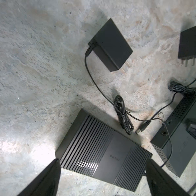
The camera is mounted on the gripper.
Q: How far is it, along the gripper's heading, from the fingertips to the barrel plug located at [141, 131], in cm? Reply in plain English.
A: To be level with the barrel plug located at [141, 131], the gripper must still advance 9.4 centimeters.
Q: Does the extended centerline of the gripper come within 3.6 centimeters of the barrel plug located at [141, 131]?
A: no
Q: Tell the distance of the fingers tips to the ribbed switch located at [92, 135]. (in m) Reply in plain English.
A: The Euclidean distance from the gripper fingertips to the ribbed switch located at [92, 135] is 0.046 meters.
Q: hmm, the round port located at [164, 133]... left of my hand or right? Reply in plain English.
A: To center on the round port located at [164, 133], the arm must translate right.
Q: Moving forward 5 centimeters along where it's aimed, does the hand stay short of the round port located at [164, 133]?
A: yes
